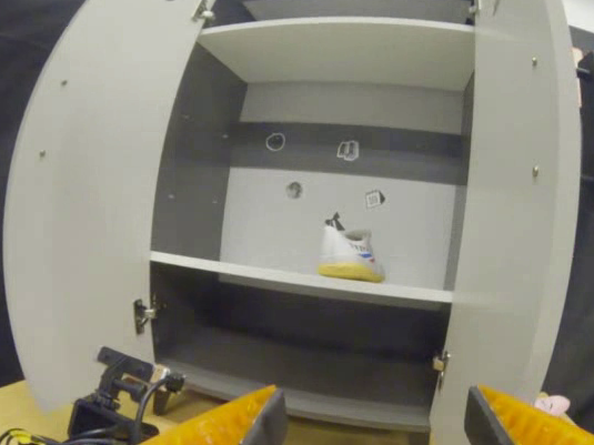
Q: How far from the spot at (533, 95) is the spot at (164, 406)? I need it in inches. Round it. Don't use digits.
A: twenty-seven inches
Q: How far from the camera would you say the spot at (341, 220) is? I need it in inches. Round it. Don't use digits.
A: twenty-eight inches
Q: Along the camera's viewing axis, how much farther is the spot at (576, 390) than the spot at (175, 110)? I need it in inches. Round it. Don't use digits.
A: five inches
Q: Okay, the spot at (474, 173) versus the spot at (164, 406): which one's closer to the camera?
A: the spot at (474, 173)
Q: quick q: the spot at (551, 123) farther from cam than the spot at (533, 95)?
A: no
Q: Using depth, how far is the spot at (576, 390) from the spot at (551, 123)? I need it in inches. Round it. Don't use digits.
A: forty-one inches
